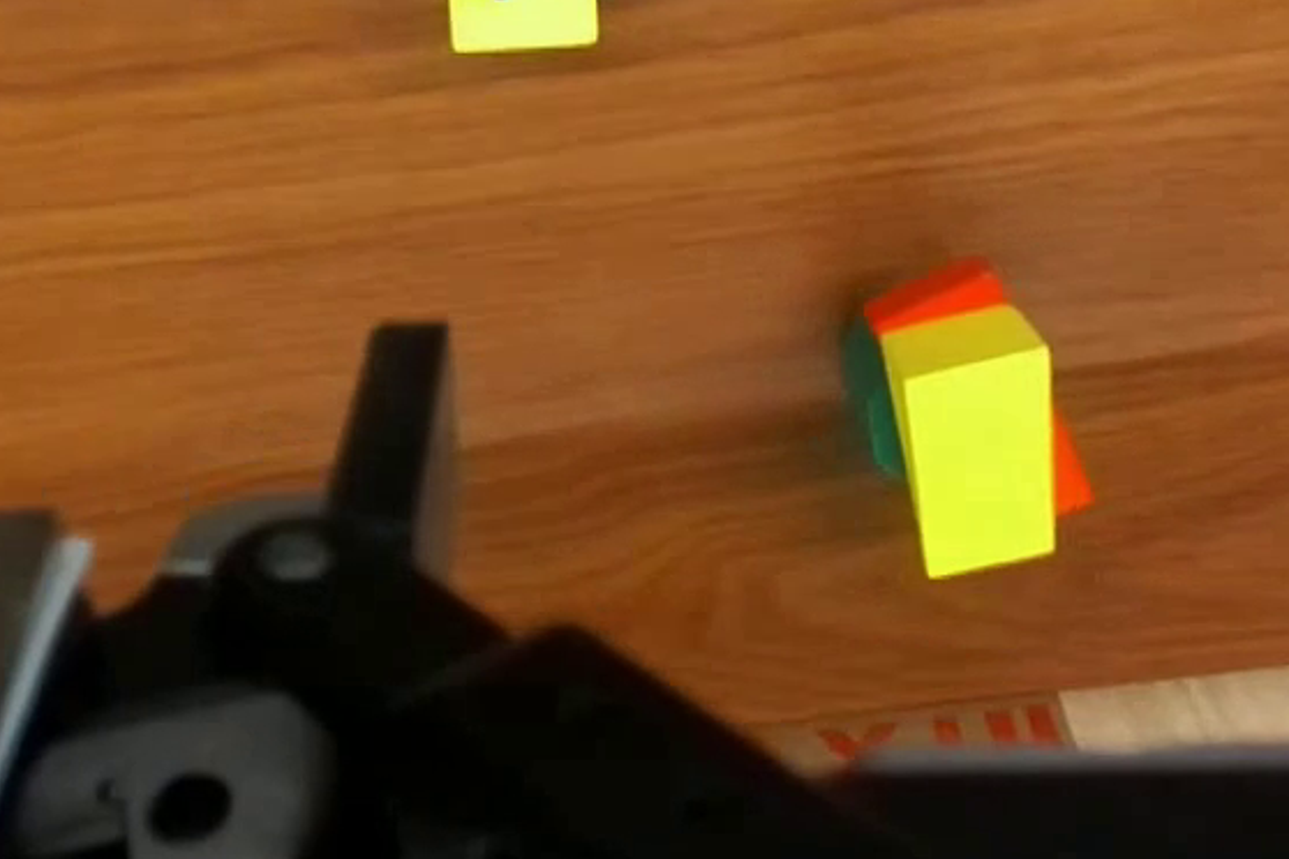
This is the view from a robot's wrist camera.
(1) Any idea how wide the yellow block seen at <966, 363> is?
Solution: About 3.2 cm.
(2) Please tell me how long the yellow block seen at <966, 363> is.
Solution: About 5.8 cm.
